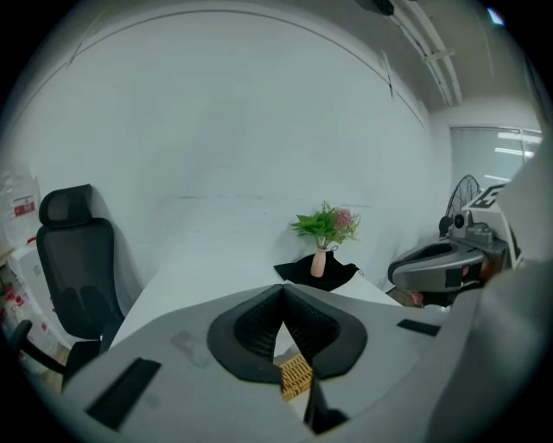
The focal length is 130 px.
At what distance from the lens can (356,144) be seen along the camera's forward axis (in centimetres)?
58.6

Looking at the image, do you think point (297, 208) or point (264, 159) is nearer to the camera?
point (264, 159)

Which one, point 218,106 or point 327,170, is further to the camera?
point 327,170

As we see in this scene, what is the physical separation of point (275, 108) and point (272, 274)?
678mm

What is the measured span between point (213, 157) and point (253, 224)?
0.950 feet

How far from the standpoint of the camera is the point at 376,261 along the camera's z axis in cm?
91.0

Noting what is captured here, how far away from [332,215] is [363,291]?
33.3 cm

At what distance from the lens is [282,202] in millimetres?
530

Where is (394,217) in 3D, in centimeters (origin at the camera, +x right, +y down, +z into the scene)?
(95.9, -2.6, 86.9)

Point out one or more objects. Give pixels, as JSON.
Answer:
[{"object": "box", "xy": [297, 375]}]

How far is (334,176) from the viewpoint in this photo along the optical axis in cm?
58.3

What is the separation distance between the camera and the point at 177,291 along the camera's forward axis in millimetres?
343

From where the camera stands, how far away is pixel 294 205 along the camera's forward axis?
55.1 centimetres

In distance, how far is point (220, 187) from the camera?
0.440 m

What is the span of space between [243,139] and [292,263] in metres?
0.561

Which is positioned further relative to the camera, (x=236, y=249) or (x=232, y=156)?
(x=236, y=249)

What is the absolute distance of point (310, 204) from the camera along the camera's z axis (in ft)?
1.885

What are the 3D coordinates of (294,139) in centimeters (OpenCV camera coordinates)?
(6.5, -33.2, 48.3)
